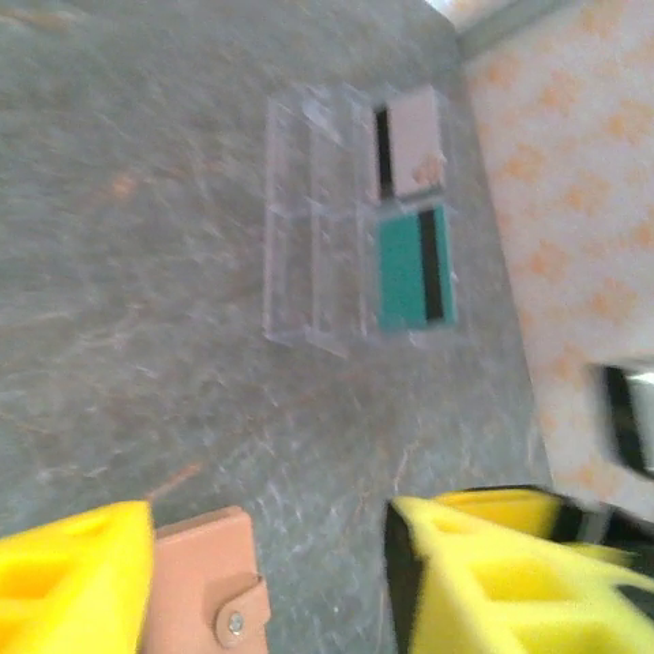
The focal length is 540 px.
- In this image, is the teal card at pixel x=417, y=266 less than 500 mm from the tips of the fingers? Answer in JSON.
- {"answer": true}
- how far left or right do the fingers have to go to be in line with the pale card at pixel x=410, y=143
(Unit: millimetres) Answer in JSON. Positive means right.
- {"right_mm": 107}
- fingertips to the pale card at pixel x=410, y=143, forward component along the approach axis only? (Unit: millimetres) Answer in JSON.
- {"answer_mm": 357}
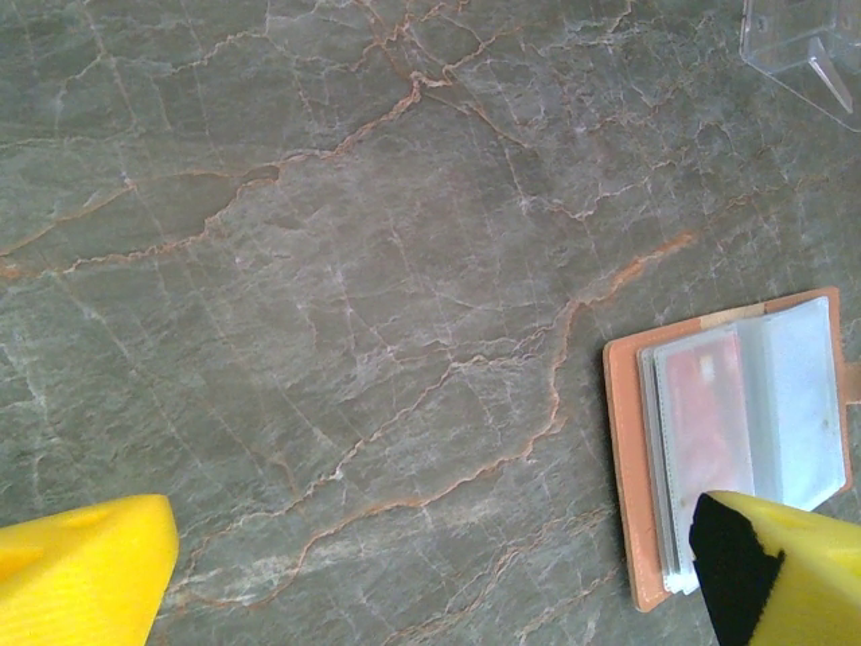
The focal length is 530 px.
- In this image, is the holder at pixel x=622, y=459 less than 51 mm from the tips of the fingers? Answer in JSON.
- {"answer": false}
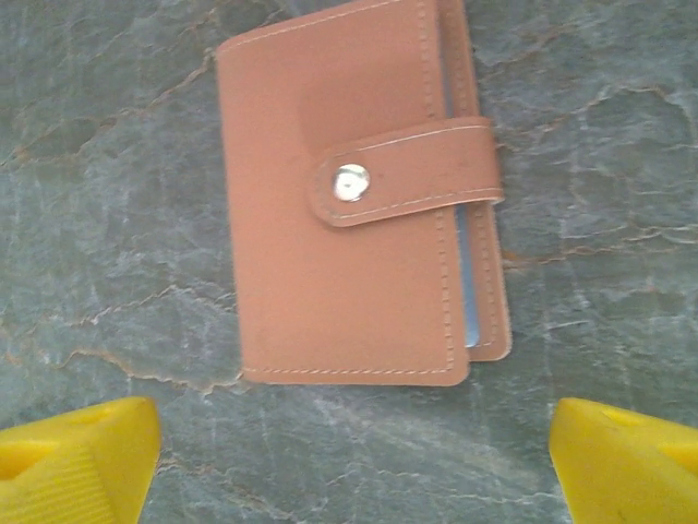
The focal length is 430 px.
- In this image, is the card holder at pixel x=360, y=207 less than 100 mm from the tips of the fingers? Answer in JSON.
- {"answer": true}
